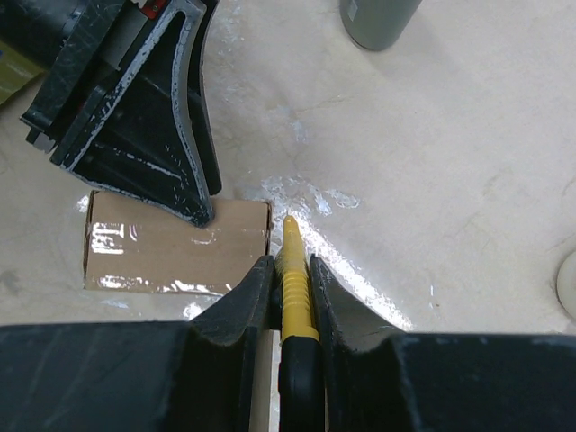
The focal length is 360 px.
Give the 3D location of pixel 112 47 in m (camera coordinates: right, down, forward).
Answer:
(-0.077, -0.073, 0.147)

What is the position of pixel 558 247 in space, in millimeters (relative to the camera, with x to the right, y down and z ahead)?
(255, 26, 339)

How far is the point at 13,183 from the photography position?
1.021 feet

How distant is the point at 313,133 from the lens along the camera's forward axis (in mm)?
331

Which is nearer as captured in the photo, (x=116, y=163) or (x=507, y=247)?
(x=116, y=163)

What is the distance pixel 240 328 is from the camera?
0.250 ft

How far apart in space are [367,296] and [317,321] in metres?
0.243

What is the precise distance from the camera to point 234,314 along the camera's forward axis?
0.086 meters

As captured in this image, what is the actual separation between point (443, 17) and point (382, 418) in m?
0.406

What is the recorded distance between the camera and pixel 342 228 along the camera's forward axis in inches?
12.88

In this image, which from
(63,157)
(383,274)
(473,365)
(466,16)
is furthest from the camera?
(466,16)

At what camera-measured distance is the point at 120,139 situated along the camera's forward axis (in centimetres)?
17.5

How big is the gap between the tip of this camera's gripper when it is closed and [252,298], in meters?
0.053

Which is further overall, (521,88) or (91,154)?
(521,88)

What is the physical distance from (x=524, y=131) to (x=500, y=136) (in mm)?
25

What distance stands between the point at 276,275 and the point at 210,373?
0.271 feet

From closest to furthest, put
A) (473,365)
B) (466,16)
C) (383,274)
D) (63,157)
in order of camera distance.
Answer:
(473,365), (63,157), (383,274), (466,16)

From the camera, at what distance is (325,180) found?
1.079 ft

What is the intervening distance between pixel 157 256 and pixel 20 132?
0.217 meters

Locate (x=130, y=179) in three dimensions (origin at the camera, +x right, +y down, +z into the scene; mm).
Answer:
(-88, -22, 188)

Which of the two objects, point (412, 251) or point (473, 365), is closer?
point (473, 365)

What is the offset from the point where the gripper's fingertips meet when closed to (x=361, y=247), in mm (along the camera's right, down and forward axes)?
(62, 6, 178)

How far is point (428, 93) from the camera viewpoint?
1.119ft

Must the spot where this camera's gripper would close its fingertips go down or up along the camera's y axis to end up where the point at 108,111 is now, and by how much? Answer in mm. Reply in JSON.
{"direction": "up", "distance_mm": 66}

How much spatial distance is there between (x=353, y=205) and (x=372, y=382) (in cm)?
29.3

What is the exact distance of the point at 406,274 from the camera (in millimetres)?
328

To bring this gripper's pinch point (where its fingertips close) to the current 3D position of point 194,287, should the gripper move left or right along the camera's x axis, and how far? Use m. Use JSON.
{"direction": "left", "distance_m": 0.059}
